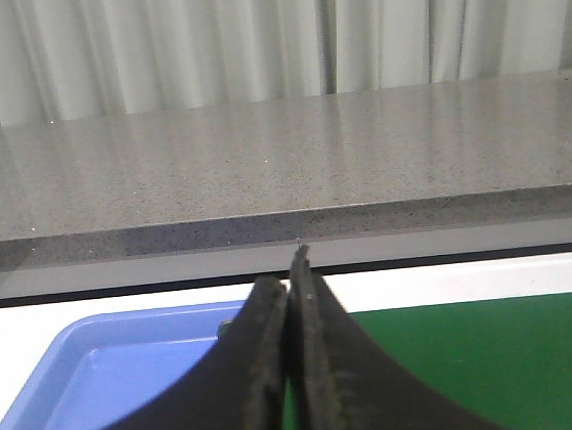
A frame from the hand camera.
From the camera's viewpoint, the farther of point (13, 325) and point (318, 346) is point (13, 325).
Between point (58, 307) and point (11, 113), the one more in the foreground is point (58, 307).
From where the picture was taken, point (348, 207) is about 60 cm away.
